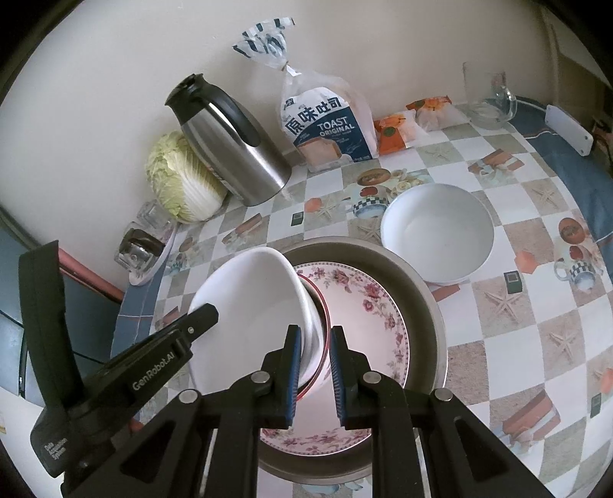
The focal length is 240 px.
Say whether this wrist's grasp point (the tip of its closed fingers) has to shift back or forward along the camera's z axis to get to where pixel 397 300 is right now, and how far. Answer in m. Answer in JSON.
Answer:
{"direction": "forward", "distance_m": 0.053}

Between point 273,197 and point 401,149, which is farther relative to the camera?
point 273,197

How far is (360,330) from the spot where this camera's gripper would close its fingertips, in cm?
9.1

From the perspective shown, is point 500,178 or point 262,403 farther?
point 500,178

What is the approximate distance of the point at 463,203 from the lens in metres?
0.198

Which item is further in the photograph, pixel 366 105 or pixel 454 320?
pixel 366 105

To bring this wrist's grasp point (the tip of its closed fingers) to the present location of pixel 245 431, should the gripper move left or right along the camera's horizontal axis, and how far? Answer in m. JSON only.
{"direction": "left", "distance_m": 0.019}

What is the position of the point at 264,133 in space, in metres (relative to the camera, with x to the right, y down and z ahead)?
(-0.083, -0.248, 0.373)

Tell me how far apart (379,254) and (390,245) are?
0.074 ft

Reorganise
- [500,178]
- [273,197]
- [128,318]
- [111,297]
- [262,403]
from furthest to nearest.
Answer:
[111,297]
[128,318]
[273,197]
[500,178]
[262,403]

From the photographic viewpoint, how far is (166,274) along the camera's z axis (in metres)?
0.484

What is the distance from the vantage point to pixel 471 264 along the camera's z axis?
18.0 cm

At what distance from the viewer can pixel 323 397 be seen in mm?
190

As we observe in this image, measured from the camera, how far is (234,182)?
1.280 ft

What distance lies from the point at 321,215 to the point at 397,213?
0.445 feet

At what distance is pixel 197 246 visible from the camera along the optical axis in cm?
46.7

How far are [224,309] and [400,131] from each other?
13.89 inches

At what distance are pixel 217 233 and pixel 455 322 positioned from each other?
0.440 m

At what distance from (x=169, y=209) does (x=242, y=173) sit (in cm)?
18.6

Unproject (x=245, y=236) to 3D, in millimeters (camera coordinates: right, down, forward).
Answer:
(-116, -58, 402)

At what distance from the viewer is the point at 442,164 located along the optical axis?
28.3 cm

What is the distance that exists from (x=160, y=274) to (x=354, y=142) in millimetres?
525

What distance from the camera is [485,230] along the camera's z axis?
17.4 cm

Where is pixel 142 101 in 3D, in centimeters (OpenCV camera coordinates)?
(-39.6, -39.7, 33.6)

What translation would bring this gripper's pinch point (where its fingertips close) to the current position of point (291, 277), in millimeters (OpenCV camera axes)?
(-12, -32, 9)

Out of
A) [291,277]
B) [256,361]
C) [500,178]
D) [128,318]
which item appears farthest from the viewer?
[128,318]

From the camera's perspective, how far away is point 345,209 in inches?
12.78
